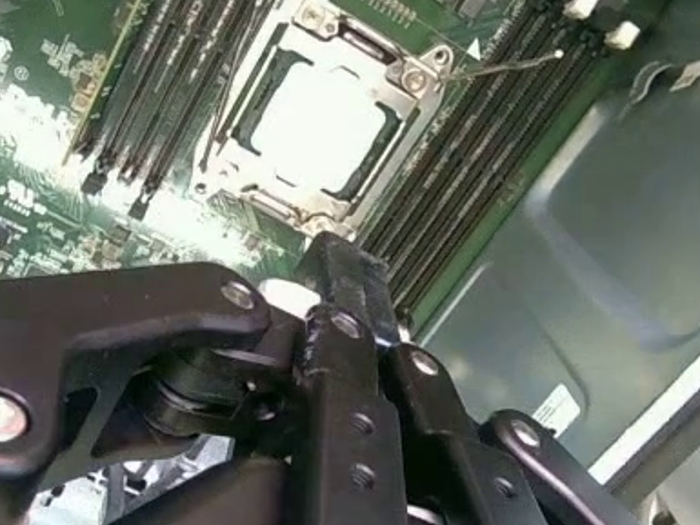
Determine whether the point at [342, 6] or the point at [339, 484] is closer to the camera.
The point at [339, 484].

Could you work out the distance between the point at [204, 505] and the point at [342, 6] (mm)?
241 mm.

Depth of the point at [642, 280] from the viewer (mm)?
229 mm.

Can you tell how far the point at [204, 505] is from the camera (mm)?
75 mm.

